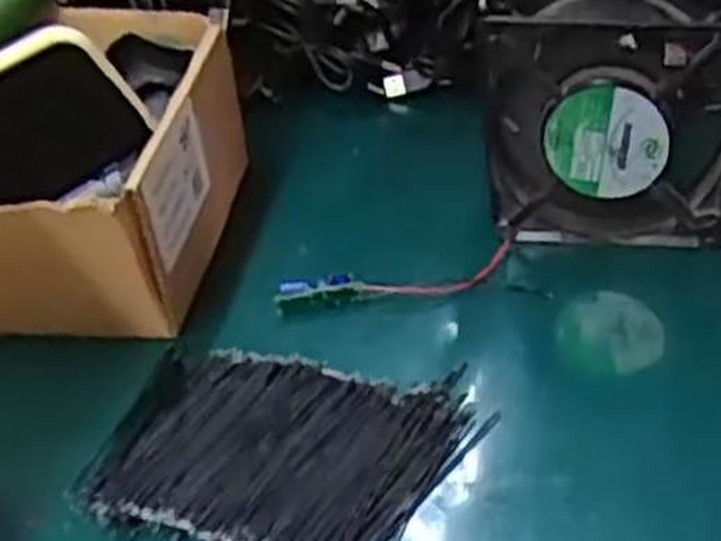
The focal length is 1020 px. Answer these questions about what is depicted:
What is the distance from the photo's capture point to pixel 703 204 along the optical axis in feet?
1.620

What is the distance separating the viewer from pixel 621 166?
48.7cm

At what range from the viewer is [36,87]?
19.69 inches

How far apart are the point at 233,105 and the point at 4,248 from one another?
160 mm

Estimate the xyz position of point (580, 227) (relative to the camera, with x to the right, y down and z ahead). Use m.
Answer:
(0.116, -0.022, 0.524)

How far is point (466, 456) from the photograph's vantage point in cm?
41.4

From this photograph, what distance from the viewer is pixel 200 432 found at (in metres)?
0.439

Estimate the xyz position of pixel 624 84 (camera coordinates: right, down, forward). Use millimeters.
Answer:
(122, -85, 466)

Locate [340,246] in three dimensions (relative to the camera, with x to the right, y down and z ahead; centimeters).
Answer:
(-0.8, -1.4, 72.5)

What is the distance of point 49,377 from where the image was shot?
53.3 cm

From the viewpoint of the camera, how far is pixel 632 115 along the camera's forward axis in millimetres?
469

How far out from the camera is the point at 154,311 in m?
0.499

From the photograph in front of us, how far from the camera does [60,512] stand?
16.80 inches

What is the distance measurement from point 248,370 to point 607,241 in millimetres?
191
